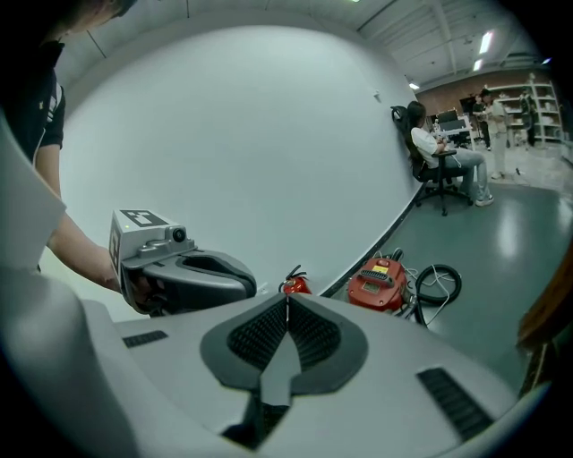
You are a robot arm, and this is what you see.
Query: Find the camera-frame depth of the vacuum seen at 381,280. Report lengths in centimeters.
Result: 41.1 centimeters.
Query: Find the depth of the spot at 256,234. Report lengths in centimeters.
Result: 69.2 centimeters.
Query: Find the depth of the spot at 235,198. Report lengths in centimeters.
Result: 62.9 centimeters.
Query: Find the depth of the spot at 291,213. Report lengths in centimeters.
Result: 74.3 centimeters.
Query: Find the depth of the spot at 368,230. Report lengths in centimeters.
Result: 100.1 centimeters.
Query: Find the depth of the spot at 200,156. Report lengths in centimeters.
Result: 53.8 centimeters.
